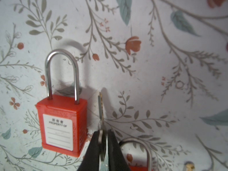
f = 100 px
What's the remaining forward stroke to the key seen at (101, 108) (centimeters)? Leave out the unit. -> 1
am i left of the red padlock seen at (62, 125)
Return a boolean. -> false
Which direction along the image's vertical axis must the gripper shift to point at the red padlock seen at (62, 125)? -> up
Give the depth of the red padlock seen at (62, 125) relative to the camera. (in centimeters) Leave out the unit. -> 8
